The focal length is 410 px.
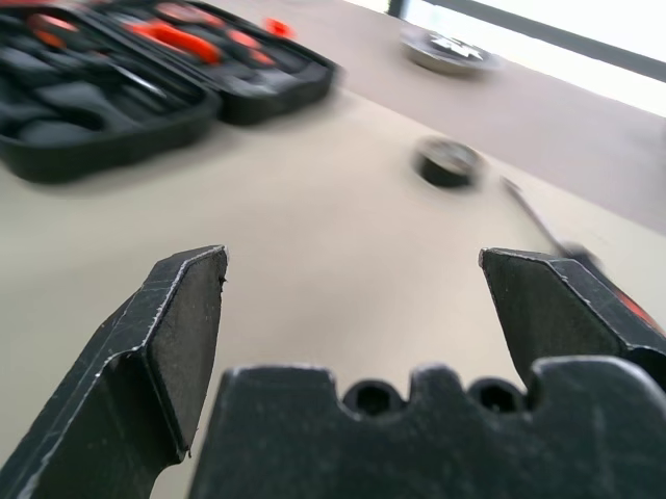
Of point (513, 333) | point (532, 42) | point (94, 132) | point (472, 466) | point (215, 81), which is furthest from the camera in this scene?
point (532, 42)

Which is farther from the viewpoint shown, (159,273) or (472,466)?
(159,273)

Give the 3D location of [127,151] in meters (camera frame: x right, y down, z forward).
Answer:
(-0.129, -0.061, 0.260)

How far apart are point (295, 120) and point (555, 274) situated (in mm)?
352

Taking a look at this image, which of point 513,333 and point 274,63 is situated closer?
point 513,333

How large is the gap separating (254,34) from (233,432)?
1.520 feet

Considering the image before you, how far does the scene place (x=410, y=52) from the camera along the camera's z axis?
595 millimetres

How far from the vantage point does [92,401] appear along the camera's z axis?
0.053 metres

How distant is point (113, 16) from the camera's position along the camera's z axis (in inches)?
16.32

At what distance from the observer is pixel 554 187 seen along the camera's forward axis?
38.7 centimetres

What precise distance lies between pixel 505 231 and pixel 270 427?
29.9cm

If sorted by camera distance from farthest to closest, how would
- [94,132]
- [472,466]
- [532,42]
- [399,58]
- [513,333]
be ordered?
[532,42]
[399,58]
[94,132]
[513,333]
[472,466]

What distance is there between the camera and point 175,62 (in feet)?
1.099

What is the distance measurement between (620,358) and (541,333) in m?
0.019

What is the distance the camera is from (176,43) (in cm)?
37.0

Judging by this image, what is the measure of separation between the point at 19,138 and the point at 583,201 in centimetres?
44.3

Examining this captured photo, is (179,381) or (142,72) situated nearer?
(179,381)

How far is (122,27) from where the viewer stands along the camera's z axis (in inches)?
14.51

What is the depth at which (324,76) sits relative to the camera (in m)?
0.393

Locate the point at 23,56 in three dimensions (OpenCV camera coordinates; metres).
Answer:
(-0.229, -0.142, 0.304)

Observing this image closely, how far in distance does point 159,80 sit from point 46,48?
0.321ft

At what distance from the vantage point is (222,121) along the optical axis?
347 millimetres

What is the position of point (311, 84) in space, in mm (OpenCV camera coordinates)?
(-17, -149, 378)
